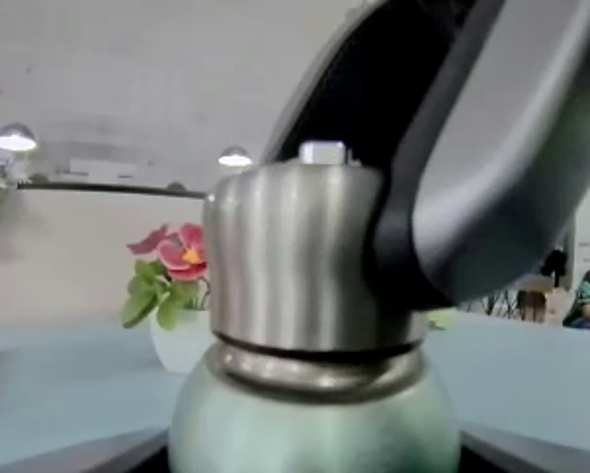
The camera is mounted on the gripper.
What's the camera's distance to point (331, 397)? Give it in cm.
6.0 cm, roughly.

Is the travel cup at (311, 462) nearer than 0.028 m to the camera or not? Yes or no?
No

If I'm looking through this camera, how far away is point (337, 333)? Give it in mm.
Close to 61 mm.

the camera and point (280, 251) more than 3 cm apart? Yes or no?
Yes

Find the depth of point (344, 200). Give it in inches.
Approximately 2.3 in.

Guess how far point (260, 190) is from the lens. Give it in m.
Maybe 0.062 m.

